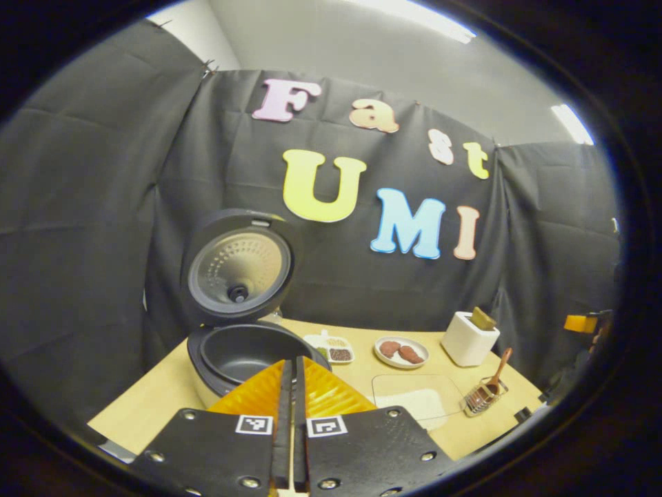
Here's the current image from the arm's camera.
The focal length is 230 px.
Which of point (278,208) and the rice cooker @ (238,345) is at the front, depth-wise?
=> The rice cooker @ (238,345) is closer to the camera.
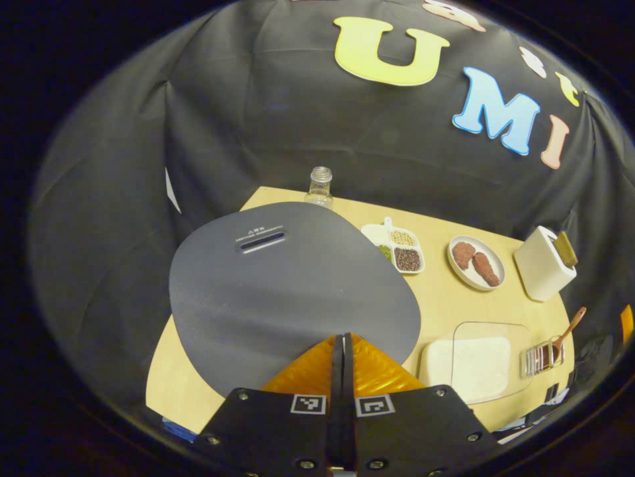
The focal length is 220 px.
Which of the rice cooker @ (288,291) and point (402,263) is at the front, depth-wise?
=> The rice cooker @ (288,291) is closer to the camera.
